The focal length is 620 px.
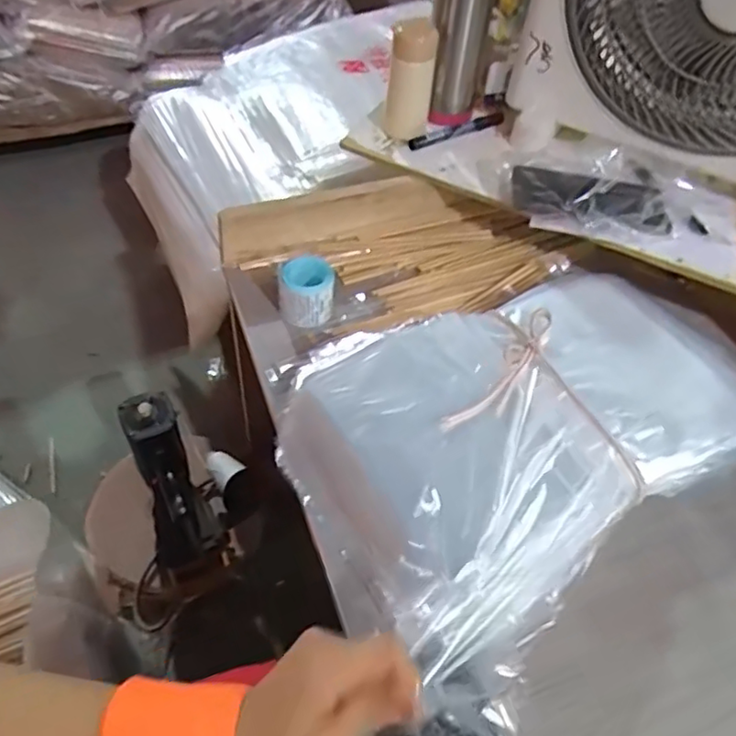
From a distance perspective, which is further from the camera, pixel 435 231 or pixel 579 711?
pixel 435 231

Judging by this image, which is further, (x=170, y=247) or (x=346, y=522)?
(x=170, y=247)

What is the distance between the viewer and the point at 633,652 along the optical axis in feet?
1.527

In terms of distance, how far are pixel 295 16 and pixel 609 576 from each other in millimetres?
1378

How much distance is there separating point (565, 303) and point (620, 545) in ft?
0.741

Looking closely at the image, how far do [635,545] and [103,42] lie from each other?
4.621 ft

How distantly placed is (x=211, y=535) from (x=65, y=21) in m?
1.147

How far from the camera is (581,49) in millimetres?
656

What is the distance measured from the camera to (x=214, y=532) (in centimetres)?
81.9

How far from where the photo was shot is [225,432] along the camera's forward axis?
1.126 metres

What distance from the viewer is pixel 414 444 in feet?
1.638

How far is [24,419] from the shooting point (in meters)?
1.083

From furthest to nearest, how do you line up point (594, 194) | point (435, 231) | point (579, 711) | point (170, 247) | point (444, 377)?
1. point (170, 247)
2. point (435, 231)
3. point (594, 194)
4. point (444, 377)
5. point (579, 711)

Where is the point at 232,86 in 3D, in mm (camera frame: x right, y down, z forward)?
(-230, -477, 1016)

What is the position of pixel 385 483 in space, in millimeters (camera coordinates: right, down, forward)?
(13, 90, 488)

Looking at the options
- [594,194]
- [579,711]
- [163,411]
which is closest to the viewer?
[579,711]

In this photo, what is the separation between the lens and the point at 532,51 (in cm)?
68.1

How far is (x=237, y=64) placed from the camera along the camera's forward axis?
112.6 cm

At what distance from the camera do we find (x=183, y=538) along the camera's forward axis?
0.811 m

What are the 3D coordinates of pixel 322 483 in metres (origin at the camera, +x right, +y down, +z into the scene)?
(-0.038, 0.095, 0.514)

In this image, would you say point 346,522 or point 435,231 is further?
point 435,231

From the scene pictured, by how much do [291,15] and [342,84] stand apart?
1.584 ft

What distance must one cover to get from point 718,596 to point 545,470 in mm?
173
